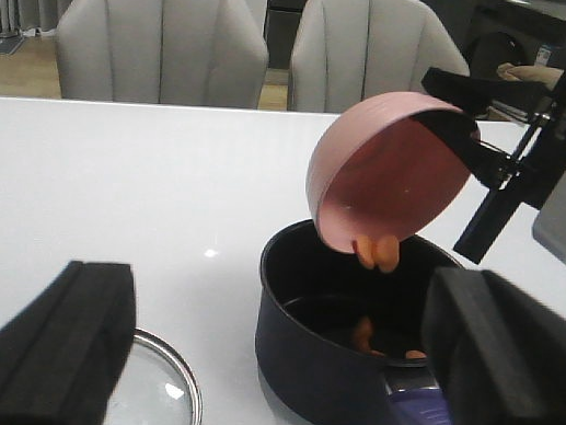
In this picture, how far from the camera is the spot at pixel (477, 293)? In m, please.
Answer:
Around 0.098 m
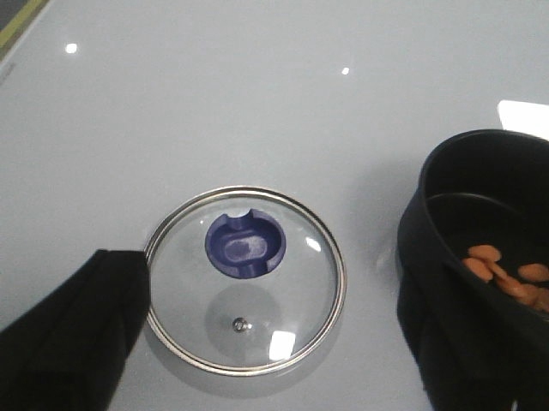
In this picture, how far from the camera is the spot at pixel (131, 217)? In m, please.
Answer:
Around 0.386 m
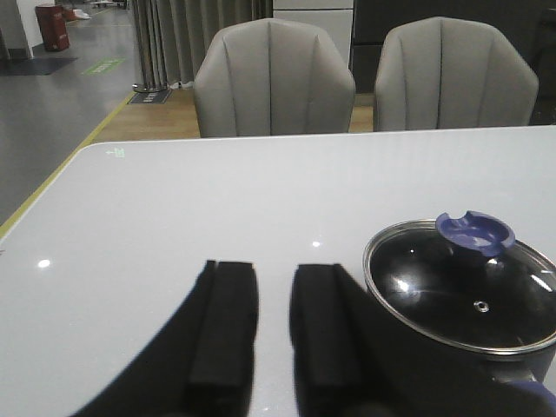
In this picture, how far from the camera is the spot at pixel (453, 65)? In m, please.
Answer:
Around 1.336 m
